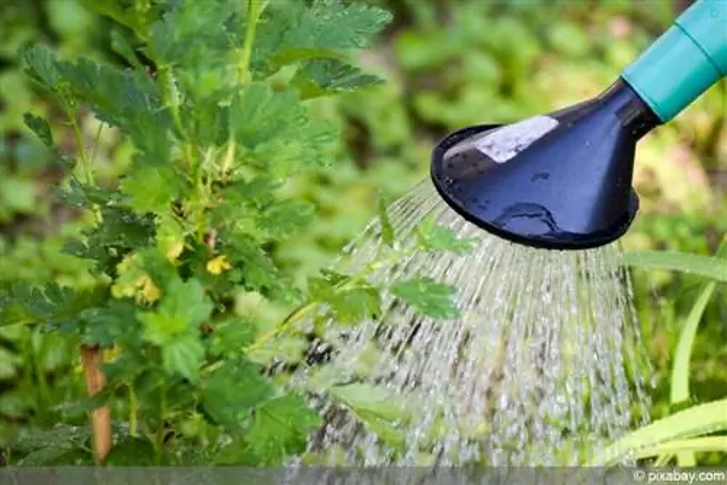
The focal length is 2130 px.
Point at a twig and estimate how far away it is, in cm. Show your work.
Location: (99, 413)
Endpoints: (90, 347), (102, 462)
Apparent span = √((102 - 90)² + (462 - 347)²) = 116 px
Actual span ≈ 5.8 cm
Distance = focal length · actual span / apparent span = 2130 · 5.8 / 116 = 106.5 cm
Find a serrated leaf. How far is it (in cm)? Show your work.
Location: (124, 103)
Endpoints: (61, 63), (167, 143)
Apparent span = √((167 - 61)² + (143 - 63)²) = 133 px
Actual span ≈ 6.4 cm
Distance = focal length · actual span / apparent span = 2130 · 6.4 / 133 = 102.5 cm
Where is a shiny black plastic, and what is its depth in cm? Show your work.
Location: (551, 176)
Endpoints: (447, 202), (656, 124)
Apparent span = √((656 - 447)² + (202 - 124)²) = 223 px
Actual span ≈ 11.7 cm
Distance = focal length · actual span / apparent span = 2130 · 11.7 / 223 = 111.8 cm
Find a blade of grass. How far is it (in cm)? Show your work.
Location: (685, 359)
Endpoints: (678, 463), (707, 283)
Apparent span = √((707 - 678)² + (463 - 283)²) = 182 px
Actual span ≈ 11.1 cm
Distance = focal length · actual span / apparent span = 2130 · 11.1 / 182 = 129.9 cm
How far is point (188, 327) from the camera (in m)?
0.967
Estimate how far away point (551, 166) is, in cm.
111.0
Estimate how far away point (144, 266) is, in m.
0.992
